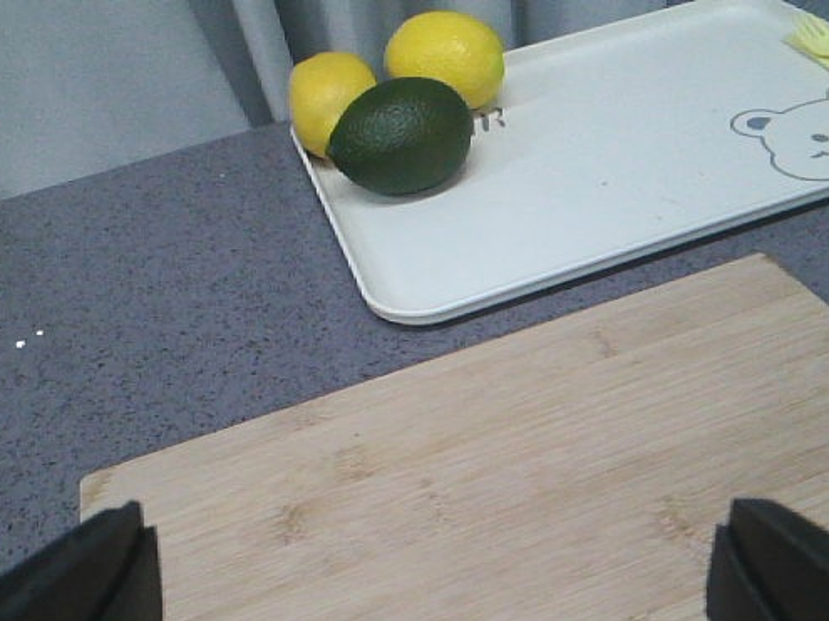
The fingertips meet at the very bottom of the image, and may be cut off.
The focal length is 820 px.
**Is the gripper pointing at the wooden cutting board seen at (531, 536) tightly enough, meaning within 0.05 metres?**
no

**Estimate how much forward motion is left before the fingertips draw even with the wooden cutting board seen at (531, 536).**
0.160 metres from the fingertips.

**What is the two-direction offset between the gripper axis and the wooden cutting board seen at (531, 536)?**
Move 0.039 metres to the right and 0.089 metres down.

